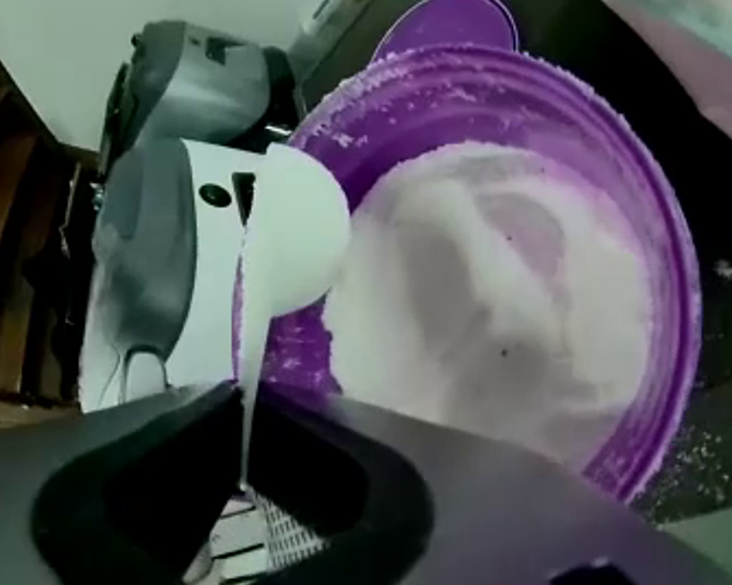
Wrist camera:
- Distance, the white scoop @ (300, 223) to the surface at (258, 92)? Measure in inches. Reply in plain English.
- A string stretched from the white scoop @ (300, 223) to the surface at (258, 92) would measure 37 in.
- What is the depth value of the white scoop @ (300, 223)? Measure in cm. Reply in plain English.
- The white scoop @ (300, 223) appears at a camera distance of 10 cm.
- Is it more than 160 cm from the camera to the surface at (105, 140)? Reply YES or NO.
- NO.
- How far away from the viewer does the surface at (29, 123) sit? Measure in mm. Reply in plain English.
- In this image, the depth of the surface at (29, 123) is roughly 816 mm.
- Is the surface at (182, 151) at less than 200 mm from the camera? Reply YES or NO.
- NO.
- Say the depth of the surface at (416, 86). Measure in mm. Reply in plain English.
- Seen from the camera, the surface at (416, 86) lies at a depth of 107 mm.
